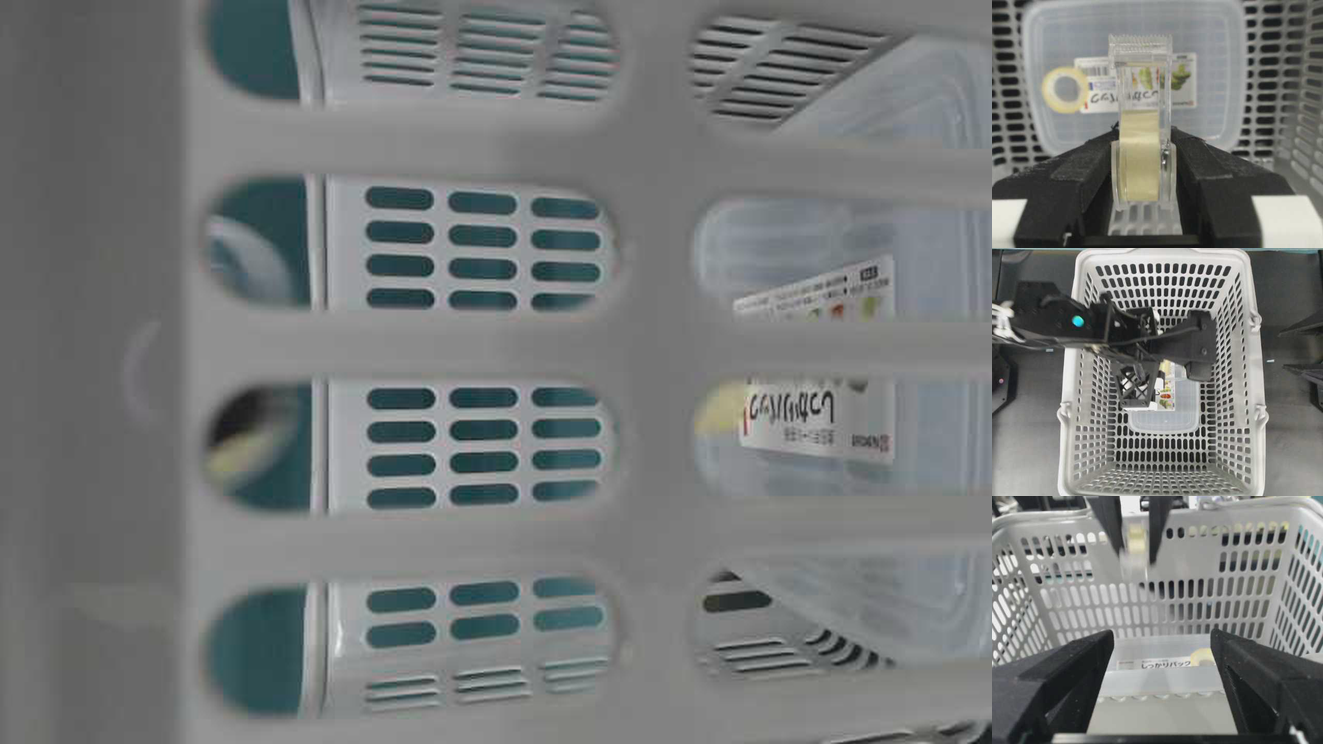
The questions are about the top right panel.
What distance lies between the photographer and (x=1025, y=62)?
30.8 centimetres

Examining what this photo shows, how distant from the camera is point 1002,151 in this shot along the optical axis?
1.267ft

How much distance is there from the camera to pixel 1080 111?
0.324 meters

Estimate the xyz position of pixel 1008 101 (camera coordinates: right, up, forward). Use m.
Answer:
(-0.161, 0.022, 0.371)

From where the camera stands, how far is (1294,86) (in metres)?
0.367

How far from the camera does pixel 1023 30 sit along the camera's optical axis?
0.303m

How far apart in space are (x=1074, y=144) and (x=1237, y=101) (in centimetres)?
16.8

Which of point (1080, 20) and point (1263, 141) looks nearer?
point (1080, 20)

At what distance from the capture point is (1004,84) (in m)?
0.361

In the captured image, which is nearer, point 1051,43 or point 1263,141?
point 1051,43

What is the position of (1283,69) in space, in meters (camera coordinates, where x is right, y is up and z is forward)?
(0.152, 0.060, 0.377)

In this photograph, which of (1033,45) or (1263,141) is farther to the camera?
(1263,141)

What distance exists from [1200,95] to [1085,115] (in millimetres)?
115

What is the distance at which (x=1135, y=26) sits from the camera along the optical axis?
304 mm

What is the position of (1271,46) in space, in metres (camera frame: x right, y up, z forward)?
(0.135, 0.086, 0.371)

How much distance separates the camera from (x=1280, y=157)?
40.8 cm

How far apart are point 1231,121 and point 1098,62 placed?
143 mm

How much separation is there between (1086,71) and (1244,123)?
0.670ft

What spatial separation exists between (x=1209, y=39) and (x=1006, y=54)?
21.3 centimetres

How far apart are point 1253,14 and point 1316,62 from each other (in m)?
0.080

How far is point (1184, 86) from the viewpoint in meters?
0.318
